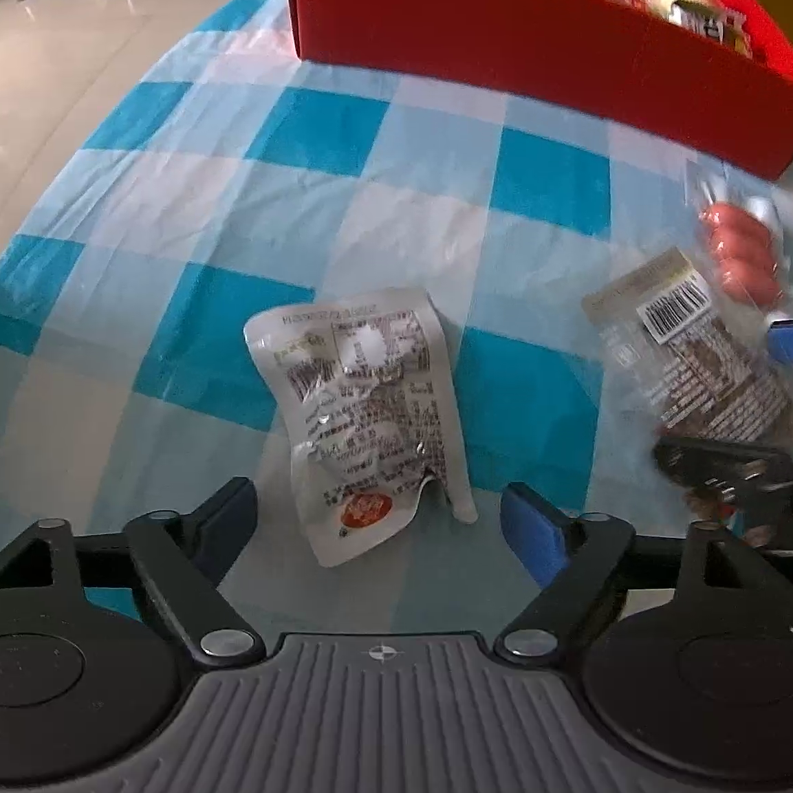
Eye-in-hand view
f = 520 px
The white snack pouch near 366,410 length? I need it in m.
0.082

Width across the white snack pouch near 366,410, please. I need it in m.
0.057

I'm trying to tell which is farther from the camera, the checkered tablecloth near 315,135 or the white snack pouch near 366,410.
checkered tablecloth

how far away is the red box near 521,32 from the camera in this shot
I need it in m.
0.195

